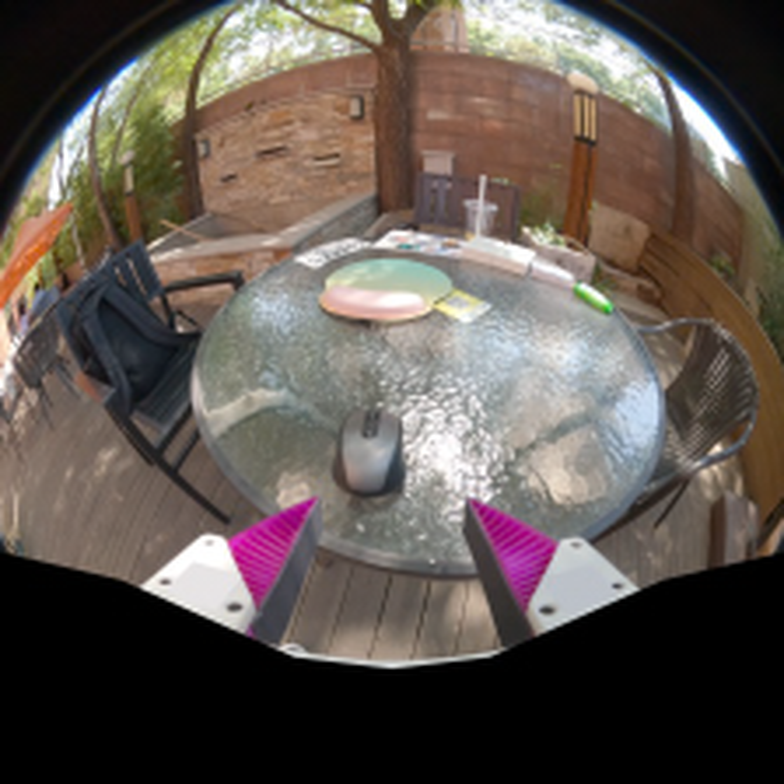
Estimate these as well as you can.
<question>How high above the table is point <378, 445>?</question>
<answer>Around 3.3 centimeters.</answer>
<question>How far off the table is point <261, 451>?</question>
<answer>Around 0.0 centimeters.</answer>
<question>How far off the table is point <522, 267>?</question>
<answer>Around 1.7 centimeters.</answer>
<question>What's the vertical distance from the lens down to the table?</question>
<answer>Around 24.1 centimeters.</answer>
